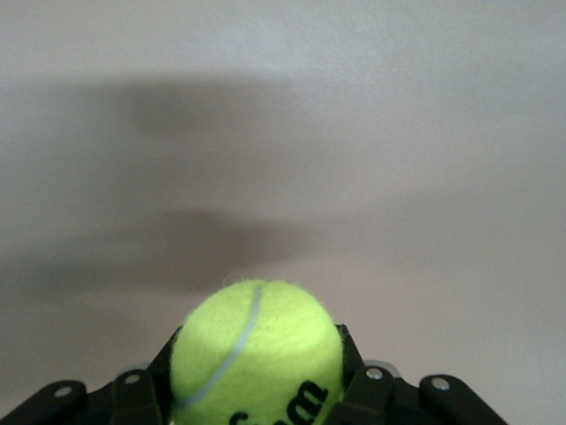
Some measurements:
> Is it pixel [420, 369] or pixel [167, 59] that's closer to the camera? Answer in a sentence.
In the comparison between pixel [420, 369] and pixel [167, 59], the closer to the camera is pixel [167, 59].
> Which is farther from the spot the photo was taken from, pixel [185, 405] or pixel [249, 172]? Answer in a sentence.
Checking pixel [185, 405] against pixel [249, 172], the farther from the camera turns out to be pixel [249, 172].
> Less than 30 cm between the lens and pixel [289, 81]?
yes
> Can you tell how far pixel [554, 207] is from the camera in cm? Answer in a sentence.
In this image, the depth of pixel [554, 207] is roughly 28.3 cm.
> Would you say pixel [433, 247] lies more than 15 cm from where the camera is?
yes
